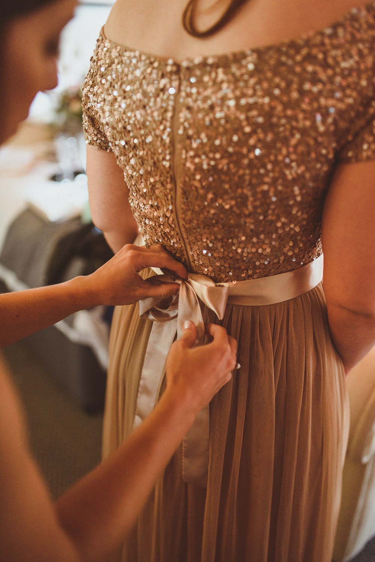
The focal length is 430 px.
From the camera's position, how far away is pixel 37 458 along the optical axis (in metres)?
1.75

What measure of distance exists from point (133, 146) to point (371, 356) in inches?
33.7

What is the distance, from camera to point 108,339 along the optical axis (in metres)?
1.87

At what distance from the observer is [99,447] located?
1.81 meters

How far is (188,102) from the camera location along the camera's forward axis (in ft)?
1.87

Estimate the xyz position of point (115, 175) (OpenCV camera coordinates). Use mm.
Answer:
(-141, -208, 837)

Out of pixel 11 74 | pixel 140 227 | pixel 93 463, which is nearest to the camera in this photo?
pixel 11 74

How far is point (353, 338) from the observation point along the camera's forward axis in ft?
2.54

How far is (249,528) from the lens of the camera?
2.76 ft

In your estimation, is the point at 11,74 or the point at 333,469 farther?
the point at 333,469

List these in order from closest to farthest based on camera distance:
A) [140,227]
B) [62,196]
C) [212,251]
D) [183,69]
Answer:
[183,69] < [212,251] < [140,227] < [62,196]

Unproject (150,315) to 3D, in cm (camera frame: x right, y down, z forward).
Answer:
(-7, 7, 82)

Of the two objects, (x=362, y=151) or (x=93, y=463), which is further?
(x=93, y=463)

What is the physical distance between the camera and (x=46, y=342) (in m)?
2.15

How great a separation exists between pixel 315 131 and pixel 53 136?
10.3 ft

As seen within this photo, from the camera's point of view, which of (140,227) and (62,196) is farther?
(62,196)

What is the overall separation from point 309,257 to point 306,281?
48 mm

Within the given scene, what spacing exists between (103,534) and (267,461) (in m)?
0.41

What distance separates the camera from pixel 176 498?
88cm

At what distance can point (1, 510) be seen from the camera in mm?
408

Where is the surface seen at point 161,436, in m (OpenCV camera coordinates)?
(-0.03, 0.20, 0.54)

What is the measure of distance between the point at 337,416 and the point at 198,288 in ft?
1.29

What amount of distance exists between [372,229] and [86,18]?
138 inches
